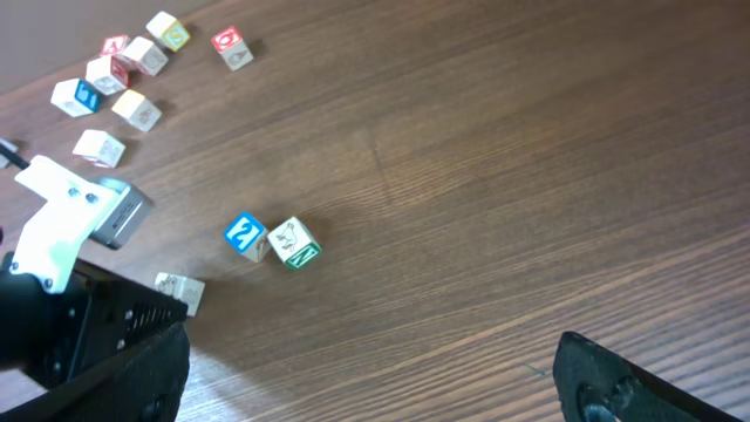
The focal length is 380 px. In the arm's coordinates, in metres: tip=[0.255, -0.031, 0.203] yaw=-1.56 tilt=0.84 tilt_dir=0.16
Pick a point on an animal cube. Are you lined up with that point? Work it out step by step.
Animal cube: at (295, 245)
Where the gripper would land if lowered vertically: (416, 364)
Error right in the picture ~ -0.094 m
Error up in the picture ~ 0.090 m
Picture right, in the arm's axes = (cos(yaw), sin(yaw)) = (cos(-1.56), sin(-1.56)) = (0.011, -1.000)
Picture up, in the arm's axes = (-sin(yaw), cos(yaw)) = (1.000, 0.011)
Move = error right * picture right + error up * picture up = -0.094 * (0.011, -1.000) + 0.090 * (1.000, 0.011) = (0.089, 0.095) m
Goal = tip + move = (0.255, -0.031) + (0.089, 0.095) = (0.344, 0.064) m
Length of the move = sqrt(0.089**2 + 0.095**2) = 0.130 m
Lined up (within 0.02 m)? 0.130 >= 0.02, so no
